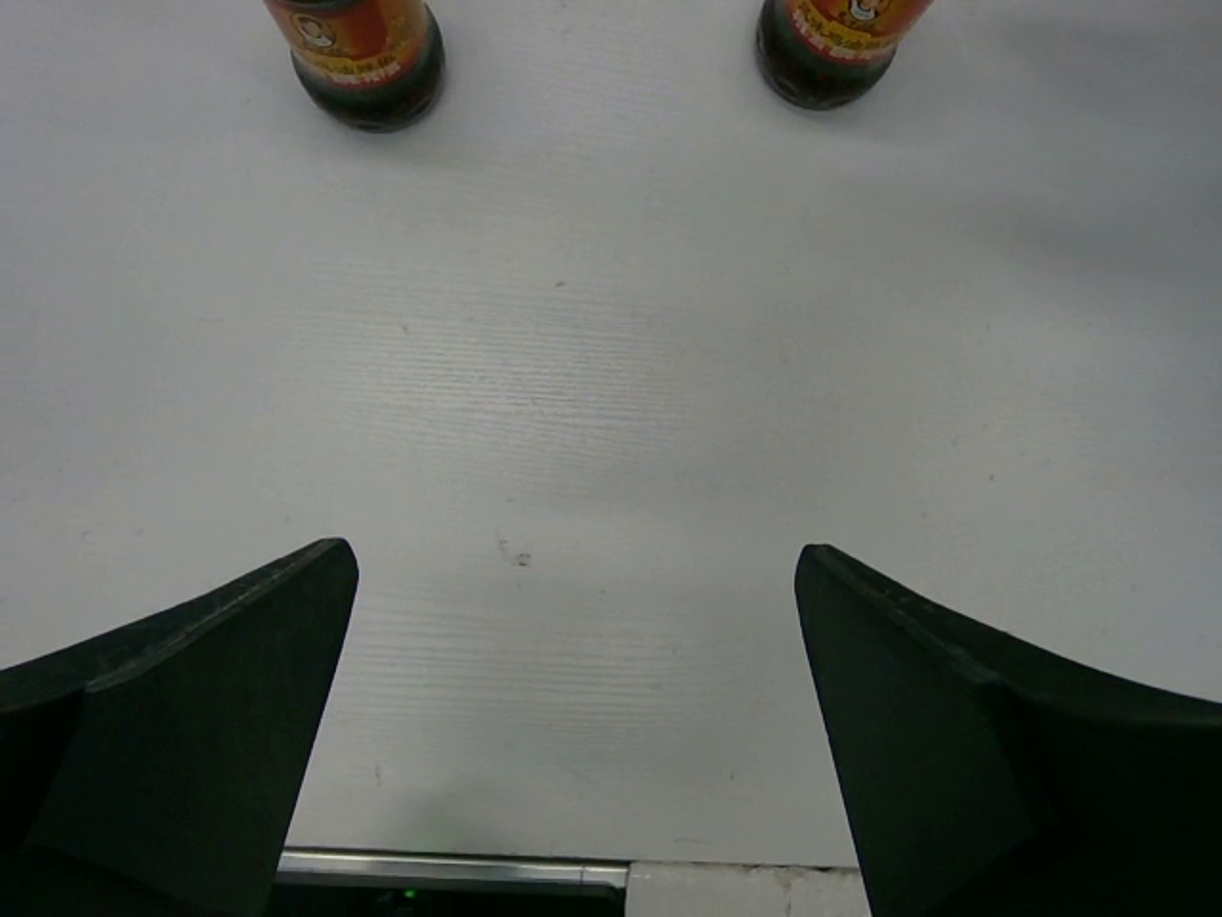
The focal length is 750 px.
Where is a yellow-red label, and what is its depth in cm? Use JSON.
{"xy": [354, 42], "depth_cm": 27.1}
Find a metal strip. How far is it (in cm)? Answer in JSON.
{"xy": [302, 868], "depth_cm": 33.7}
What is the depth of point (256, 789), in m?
0.108
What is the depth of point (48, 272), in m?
0.330
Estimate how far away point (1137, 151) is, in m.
0.372
